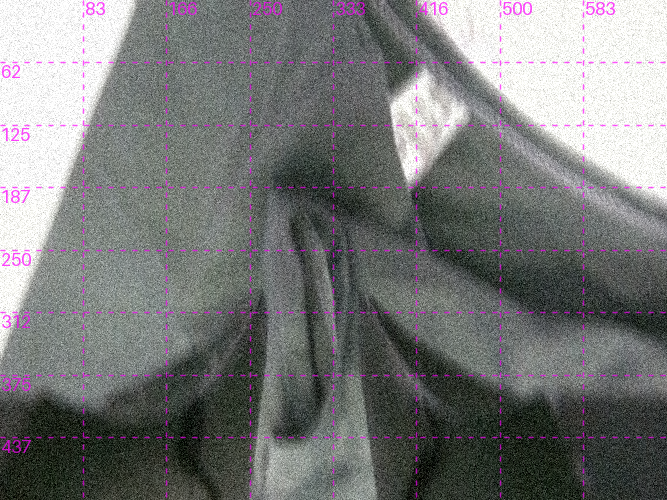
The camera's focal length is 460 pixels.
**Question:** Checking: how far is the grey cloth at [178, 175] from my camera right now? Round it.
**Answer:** It's about 7 inches away.

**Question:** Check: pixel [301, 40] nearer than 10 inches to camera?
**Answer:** Yes

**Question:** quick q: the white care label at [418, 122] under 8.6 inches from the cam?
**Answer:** Yes

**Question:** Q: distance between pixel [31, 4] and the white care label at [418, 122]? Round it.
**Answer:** About 6 inches.

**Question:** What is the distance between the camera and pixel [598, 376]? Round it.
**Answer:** Maybe 6 inches.

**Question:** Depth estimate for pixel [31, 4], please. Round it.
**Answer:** Estimated at 7 inches.

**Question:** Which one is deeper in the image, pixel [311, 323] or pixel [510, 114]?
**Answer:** Pixel [311, 323] is deeper.

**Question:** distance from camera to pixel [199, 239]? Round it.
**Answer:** That's 8 inches.

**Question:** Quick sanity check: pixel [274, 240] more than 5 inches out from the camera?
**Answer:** Yes

